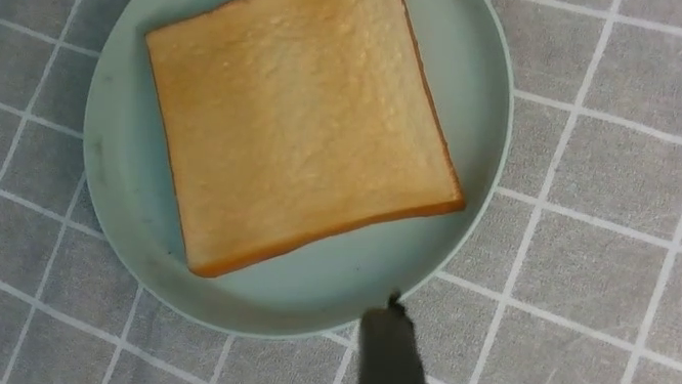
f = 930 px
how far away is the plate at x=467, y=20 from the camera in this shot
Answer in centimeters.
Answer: 38 centimeters
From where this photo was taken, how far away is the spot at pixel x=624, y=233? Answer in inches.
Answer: 14 inches
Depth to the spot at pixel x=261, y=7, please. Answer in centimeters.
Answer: 39 centimeters
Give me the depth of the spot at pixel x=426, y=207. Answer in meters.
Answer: 0.36 meters
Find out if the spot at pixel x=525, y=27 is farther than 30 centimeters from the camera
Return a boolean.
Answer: true
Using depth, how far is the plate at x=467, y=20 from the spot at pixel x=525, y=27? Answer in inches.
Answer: 1 inch
